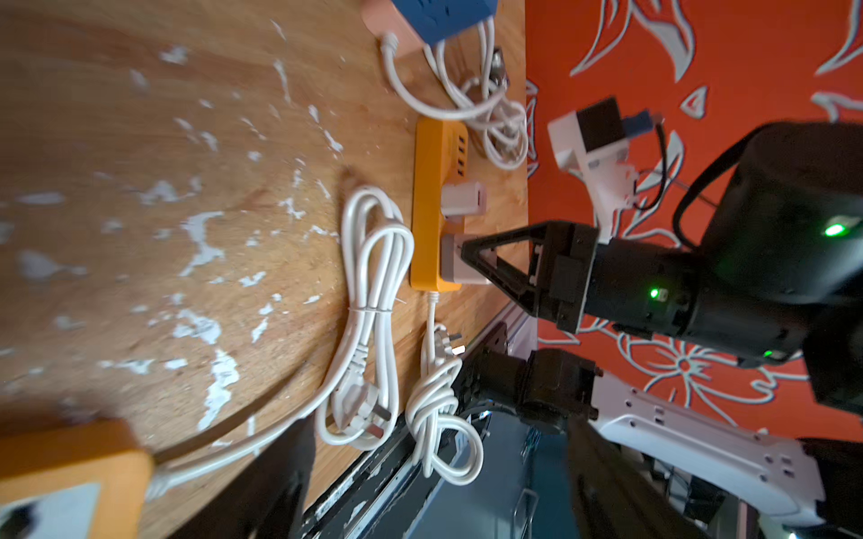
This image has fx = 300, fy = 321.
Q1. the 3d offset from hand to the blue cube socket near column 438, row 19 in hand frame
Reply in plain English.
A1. Your fingertips get to the blue cube socket near column 438, row 19 if you move the hand 0.002 m right, 0.137 m up and 0.213 m forward.

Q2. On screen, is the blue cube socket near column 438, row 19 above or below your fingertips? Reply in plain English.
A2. In the photo, the blue cube socket near column 438, row 19 is above the fingertips.

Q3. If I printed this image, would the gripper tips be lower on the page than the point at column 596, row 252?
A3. Yes.

